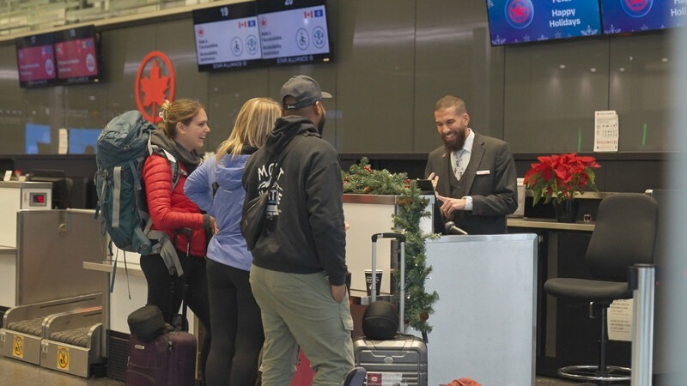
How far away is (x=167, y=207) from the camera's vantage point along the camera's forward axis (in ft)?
12.3

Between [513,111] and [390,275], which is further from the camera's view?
[513,111]

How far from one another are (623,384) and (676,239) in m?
3.85

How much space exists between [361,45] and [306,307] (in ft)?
15.3

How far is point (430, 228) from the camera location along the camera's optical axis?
350 centimetres

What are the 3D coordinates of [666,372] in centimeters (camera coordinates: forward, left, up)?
(117, -44, -25)

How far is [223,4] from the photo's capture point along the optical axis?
8047 millimetres

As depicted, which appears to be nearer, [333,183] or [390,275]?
[333,183]

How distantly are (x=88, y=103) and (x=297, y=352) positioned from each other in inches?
285

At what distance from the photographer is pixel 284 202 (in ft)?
8.93

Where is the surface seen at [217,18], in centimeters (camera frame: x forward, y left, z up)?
(805, 118, 164)

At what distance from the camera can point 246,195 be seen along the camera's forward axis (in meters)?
2.97

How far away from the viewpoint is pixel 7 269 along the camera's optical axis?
5645 mm

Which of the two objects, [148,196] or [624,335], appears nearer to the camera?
[148,196]

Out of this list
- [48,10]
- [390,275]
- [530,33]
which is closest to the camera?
[390,275]

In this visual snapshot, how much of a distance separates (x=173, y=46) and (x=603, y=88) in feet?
15.2

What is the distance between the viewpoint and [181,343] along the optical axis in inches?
149

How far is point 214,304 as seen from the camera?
337 cm

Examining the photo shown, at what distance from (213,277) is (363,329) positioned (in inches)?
24.7

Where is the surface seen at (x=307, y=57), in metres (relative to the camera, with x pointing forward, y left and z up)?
(7.37, 0.31, 1.16)

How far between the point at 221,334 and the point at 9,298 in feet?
9.49

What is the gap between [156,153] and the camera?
3.81m

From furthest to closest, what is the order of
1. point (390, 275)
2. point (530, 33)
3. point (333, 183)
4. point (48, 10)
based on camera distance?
point (48, 10) > point (530, 33) > point (390, 275) > point (333, 183)
